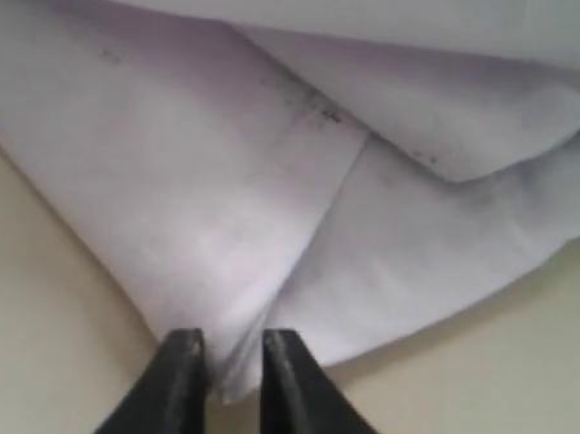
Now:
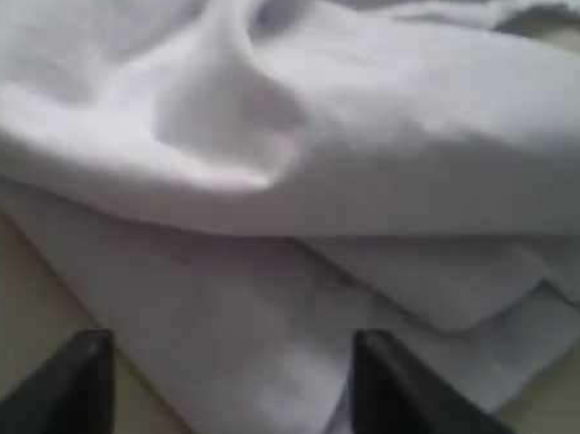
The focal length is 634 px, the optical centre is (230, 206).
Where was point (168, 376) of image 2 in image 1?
[73, 209]
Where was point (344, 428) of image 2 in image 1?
[304, 293]
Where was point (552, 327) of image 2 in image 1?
out of view
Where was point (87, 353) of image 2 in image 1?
on the gripper
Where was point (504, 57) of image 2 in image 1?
out of view
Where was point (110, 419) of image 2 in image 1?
on the gripper
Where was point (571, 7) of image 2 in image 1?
out of view
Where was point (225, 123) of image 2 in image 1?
out of view
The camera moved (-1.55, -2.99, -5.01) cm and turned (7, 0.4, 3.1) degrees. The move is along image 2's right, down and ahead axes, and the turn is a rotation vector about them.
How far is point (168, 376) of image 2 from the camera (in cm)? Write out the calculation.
Same point in image 1: (73, 209)
Lens distortion: small
Without the rotation = (73, 209) rotated by (-7, -0.4, -3.1) degrees = (69, 296)
Disparity in x = 69 - 168 = -99 px
Pixels from centre = 69 - 230 = -161 px
Depth = (focal length * move right - pixels from centre * move ahead) / disparity = (634 * (-1.55) - (-161) * (-5.01)) / (-99) = (-982.7 - 806.61) / (-99) = -1789.31 / (-99) = 18.1 cm
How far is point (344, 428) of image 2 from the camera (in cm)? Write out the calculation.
Same point in image 1: (304, 293)
Lens distortion: small
Without the rotation = (304, 293) rotated by (-7, -0.4, -3.1) degrees = (308, 369)
Disparity in y = 369 - 428 = -59 px
Pixels from centre = 369 - 206 = 163 px
Depth = (focal length * move down - pixels from centre * move ahead) / disparity = (634 * (-2.99) - 163 * (-5.01)) / (-59) = (-1895.66 - (-816.63)) / (-59) = -1079.03 / (-59) = 18.3 cm
